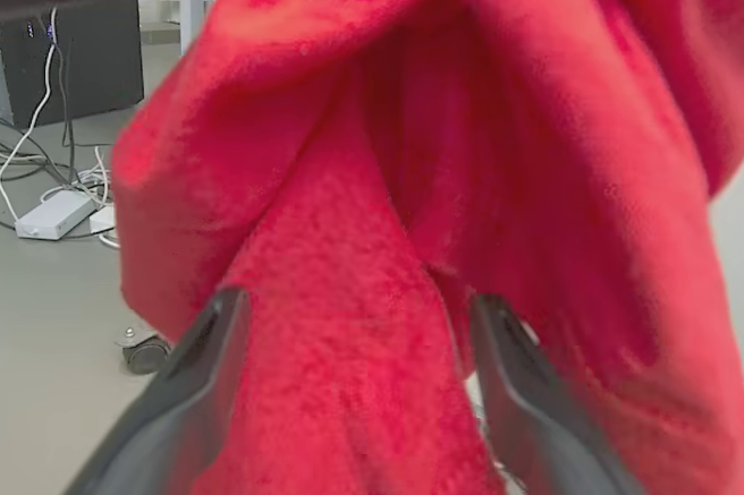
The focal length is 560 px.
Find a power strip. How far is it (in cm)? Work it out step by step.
Position in the image: (57, 215)
Edge pixels: (25, 238), (86, 195)
Span in the image = sqrt((86 - 25)^2 + (238 - 195)^2) = 75 px
Actual span ≈ 17.0 cm
Depth = focal length * actual span / span in the image = 560 * 17.0 / 75 = 126.9 cm
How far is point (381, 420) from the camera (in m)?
0.092
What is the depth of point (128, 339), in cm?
81.3
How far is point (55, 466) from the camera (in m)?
0.678
